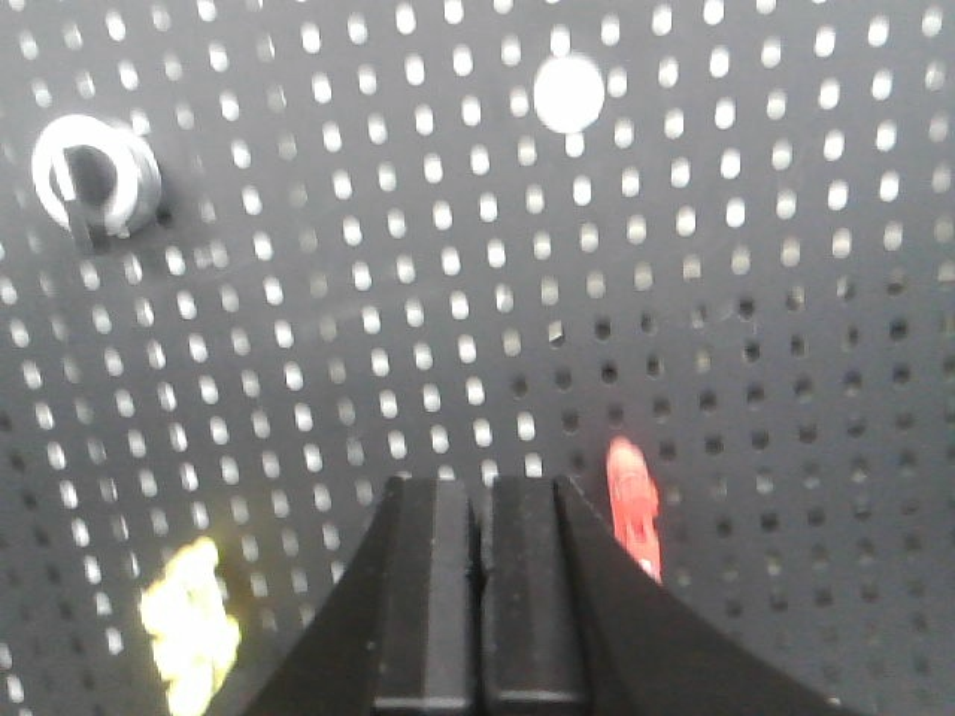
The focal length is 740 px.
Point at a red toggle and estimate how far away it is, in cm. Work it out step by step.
Position in the image: (634, 500)
Edge pixels: (611, 513), (657, 507)
Apparent size = √((657 - 611)² + (513 - 507)²) = 46 px
Actual size ≈ 1.5 cm
Depth = focal length · actual size / apparent size = 740 · 1.5 / 46 = 24.1 cm
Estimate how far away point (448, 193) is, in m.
0.250
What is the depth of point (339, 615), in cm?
7.9
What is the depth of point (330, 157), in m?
0.250
